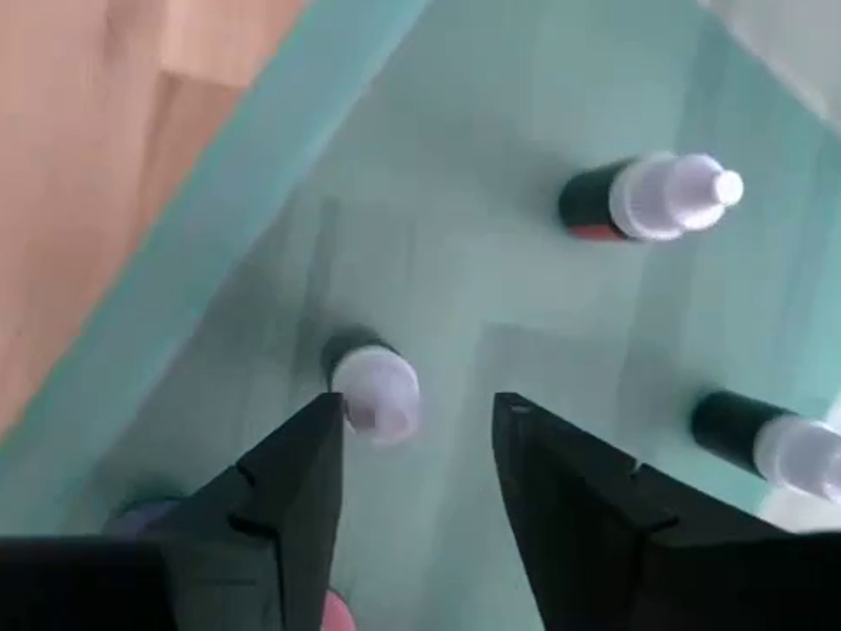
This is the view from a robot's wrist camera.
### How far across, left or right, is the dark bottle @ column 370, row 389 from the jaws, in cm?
1.1 cm to the left

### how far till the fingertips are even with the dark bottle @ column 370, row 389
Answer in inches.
0.5 in

